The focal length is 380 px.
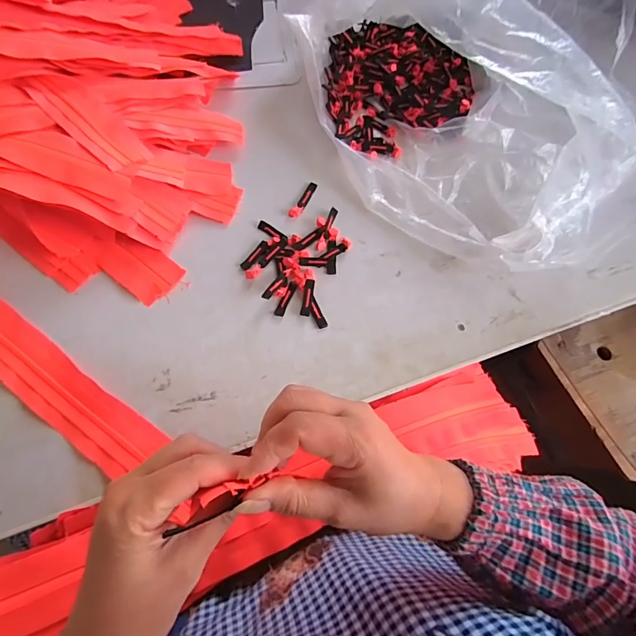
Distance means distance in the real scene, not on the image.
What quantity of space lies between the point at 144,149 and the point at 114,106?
72 mm

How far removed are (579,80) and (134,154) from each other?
560 mm

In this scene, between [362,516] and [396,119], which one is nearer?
[362,516]

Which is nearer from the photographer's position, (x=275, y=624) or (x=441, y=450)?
(x=275, y=624)

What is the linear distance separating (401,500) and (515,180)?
50.0cm

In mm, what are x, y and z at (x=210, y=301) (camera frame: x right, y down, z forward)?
(-134, -22, 468)

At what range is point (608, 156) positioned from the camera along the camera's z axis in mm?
533

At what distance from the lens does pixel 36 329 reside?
0.438 meters

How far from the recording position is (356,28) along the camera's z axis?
0.626 meters

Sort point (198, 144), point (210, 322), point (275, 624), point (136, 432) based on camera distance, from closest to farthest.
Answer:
point (275, 624)
point (136, 432)
point (210, 322)
point (198, 144)

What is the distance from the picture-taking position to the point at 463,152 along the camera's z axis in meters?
0.560

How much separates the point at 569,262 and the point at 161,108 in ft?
1.937

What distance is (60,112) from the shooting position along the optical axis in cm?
45.5

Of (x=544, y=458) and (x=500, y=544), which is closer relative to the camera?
(x=500, y=544)

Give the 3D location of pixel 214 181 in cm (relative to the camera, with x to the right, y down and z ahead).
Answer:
(-14.4, -19.1, 51.5)

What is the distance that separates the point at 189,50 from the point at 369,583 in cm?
72.0

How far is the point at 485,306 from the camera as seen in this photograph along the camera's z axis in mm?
490

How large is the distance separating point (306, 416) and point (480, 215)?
0.435 m

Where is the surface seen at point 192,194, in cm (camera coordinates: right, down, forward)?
(-16.8, -16.6, 49.7)

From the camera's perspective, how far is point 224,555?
1.312 ft

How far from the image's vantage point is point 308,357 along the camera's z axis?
0.455m

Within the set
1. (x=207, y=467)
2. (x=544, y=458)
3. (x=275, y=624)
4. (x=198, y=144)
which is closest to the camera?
(x=207, y=467)

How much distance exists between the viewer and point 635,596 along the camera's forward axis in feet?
0.824
